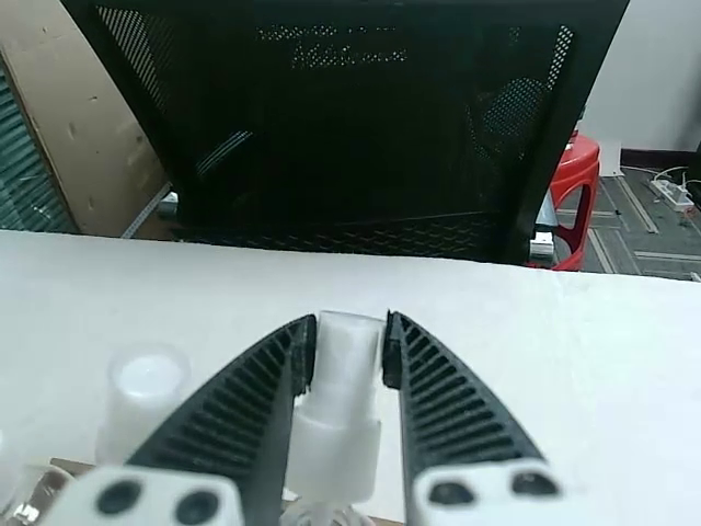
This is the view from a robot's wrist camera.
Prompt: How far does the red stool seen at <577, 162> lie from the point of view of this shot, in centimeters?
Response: 115.3 cm

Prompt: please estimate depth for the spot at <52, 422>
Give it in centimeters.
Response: 29.0 cm

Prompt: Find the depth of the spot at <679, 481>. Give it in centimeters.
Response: 25.7 cm

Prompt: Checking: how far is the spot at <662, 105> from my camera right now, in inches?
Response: 71.7 in

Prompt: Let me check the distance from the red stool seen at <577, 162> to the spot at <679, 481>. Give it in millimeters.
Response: 1024 mm

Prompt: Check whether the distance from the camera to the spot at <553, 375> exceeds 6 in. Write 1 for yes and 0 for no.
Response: 1

